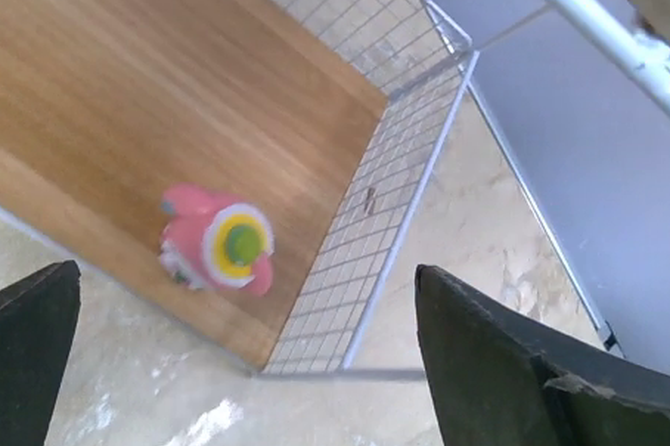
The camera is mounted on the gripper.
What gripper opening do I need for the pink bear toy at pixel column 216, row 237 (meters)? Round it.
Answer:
0.05 m
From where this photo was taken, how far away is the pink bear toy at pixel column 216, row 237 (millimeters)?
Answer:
227 mm
